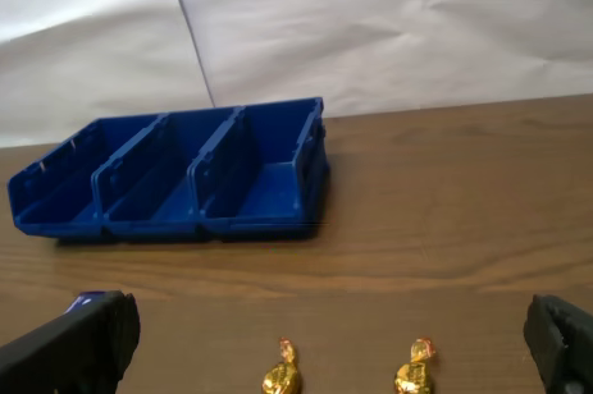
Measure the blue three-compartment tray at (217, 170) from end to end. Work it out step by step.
Real span ≈ 31.8 cm
Edge pixels: (9, 193), (327, 163)
Span in pixels = √((327 - 9)² + (193 - 163)²) = 319 px
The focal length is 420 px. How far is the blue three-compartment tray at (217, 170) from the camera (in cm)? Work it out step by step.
Depth = focal length · real span / span in pixels = 420 · 31.8 / 319 = 41.9 cm
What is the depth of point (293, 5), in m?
0.539
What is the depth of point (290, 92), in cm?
60.3
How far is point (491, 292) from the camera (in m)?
0.308
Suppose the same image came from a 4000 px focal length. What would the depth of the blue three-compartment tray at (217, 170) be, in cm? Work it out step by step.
Depth = focal length · real span / span in pixels = 4000 · 31.8 / 319 = 398.7 cm
